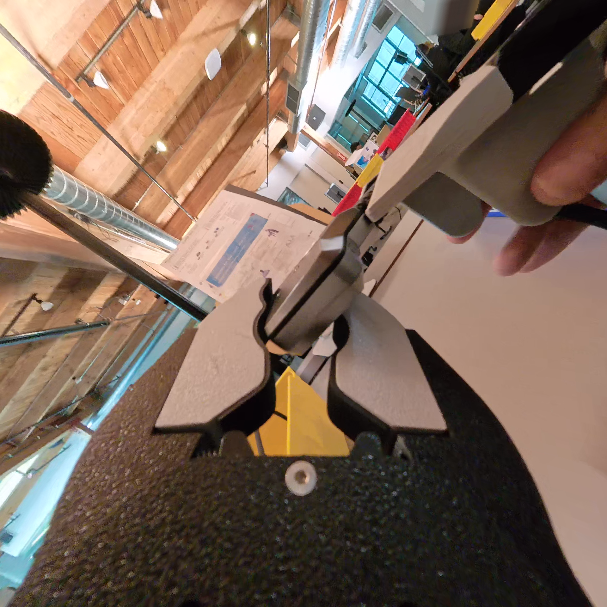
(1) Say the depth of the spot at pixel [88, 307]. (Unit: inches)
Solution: 177.5 in.
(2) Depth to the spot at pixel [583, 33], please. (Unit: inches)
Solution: 3.0 in.
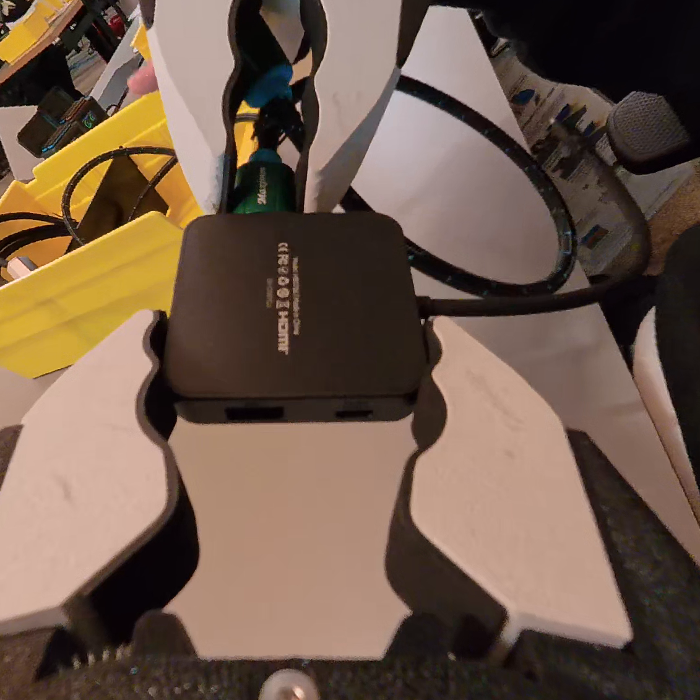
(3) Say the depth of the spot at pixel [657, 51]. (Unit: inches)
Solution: 9.8 in.
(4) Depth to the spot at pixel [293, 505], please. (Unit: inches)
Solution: 10.0 in.
